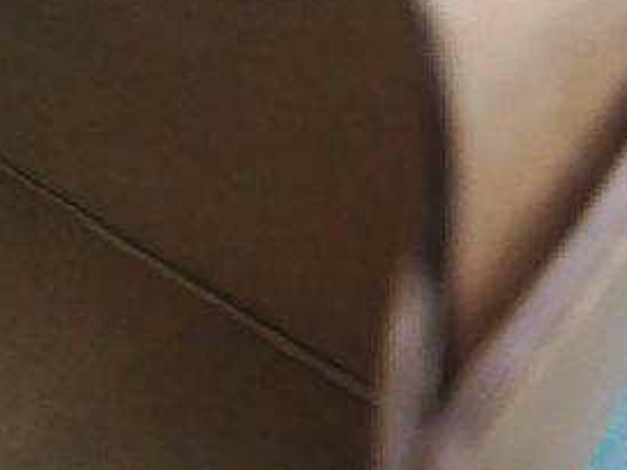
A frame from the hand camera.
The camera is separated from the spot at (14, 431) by 23.9cm.
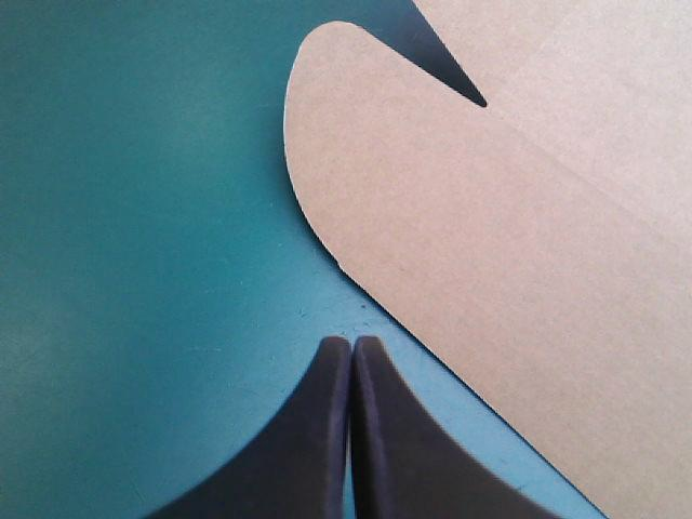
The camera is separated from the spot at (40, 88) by 29.8cm.
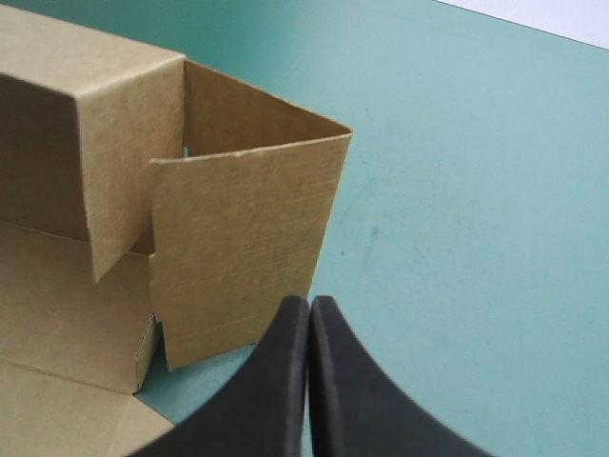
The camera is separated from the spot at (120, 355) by 34.3cm.
